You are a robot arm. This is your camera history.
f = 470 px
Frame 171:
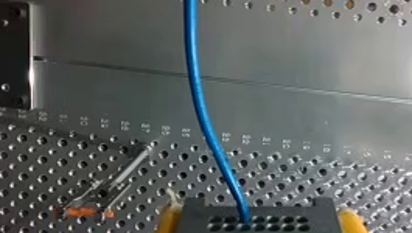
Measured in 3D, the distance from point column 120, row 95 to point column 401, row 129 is 27.4 centimetres.
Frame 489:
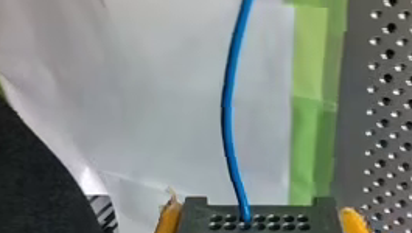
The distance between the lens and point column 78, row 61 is 53.0 centimetres.
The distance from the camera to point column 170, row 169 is 55.2 centimetres.
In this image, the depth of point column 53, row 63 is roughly 54.9 centimetres.
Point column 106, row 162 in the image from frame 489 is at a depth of 60.9 centimetres.
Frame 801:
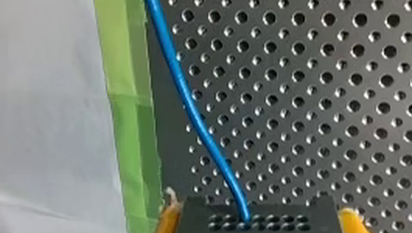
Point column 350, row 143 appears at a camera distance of 33.9 centimetres.
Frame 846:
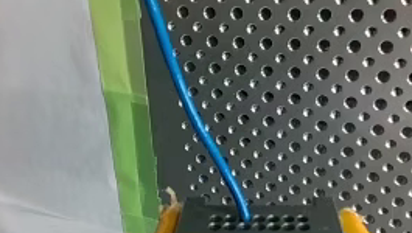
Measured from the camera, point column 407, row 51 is 29.6 centimetres away.
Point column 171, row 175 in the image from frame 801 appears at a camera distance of 41.5 centimetres.
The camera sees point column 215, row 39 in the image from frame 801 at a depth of 34.4 centimetres.
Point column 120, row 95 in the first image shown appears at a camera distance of 46.5 centimetres.
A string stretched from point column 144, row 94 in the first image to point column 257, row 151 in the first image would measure 12.3 centimetres.
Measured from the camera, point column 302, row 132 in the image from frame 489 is 42.4 centimetres away.
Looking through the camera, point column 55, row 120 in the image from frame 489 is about 60.3 centimetres away.
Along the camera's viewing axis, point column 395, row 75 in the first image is 42.9 centimetres out.
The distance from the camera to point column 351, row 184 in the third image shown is 35.3 centimetres.
